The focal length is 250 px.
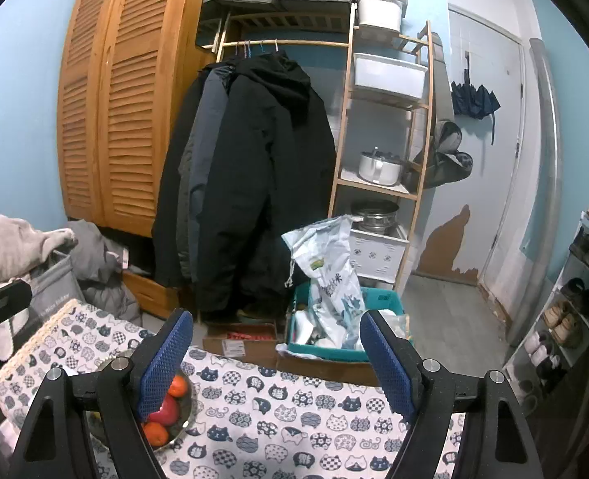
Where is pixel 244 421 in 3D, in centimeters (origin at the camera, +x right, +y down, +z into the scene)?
(-8.4, 32.2, 35.9)

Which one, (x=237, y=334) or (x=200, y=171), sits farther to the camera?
(x=237, y=334)

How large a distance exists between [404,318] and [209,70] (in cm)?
90.1

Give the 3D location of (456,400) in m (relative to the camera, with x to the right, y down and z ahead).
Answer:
(0.055, 0.052, 0.058)

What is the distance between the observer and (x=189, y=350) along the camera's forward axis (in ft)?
1.626

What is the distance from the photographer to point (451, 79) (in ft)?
3.535

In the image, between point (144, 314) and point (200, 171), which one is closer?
point (200, 171)

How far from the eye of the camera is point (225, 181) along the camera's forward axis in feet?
2.004

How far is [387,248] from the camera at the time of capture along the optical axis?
2.644 ft

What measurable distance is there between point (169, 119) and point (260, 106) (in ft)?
0.938

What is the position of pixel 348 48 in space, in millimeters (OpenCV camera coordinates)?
(192, -640, 664)

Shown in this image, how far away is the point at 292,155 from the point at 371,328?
62.7cm

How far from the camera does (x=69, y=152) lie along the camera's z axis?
76.2 centimetres

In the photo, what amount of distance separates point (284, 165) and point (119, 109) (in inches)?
24.97

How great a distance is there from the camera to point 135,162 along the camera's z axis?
2.360 feet

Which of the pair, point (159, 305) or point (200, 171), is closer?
point (200, 171)

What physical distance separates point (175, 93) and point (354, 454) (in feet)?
3.302

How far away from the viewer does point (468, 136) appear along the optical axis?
1.244m

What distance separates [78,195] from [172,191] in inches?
25.85

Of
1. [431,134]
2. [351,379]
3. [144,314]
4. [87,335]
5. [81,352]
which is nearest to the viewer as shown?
[81,352]

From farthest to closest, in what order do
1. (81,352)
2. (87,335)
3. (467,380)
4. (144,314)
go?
(144,314) > (87,335) > (81,352) > (467,380)

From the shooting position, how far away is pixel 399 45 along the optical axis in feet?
2.323

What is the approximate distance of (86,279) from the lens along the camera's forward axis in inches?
28.07
